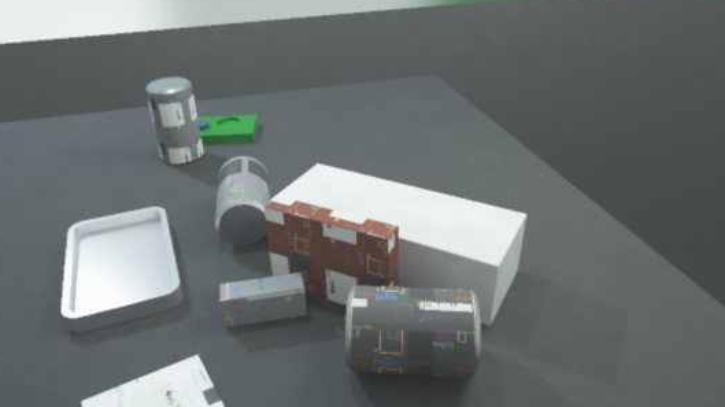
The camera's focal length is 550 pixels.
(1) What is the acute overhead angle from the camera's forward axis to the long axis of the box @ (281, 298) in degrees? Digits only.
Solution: 78
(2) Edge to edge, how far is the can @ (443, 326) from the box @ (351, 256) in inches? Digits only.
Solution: 0.6
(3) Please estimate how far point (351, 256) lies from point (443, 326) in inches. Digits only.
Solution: 4.8
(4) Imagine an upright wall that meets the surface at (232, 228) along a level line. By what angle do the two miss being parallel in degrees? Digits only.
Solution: 0
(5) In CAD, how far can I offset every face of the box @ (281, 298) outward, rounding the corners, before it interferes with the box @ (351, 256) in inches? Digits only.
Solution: 0.4
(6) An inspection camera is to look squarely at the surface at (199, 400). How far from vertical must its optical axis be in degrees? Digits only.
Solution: 10
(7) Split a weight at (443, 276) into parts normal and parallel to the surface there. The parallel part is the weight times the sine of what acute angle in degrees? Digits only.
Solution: 90
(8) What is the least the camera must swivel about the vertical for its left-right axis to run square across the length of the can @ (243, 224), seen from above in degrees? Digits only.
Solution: 10
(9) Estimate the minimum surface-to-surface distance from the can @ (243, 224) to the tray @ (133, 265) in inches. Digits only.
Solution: 2.1
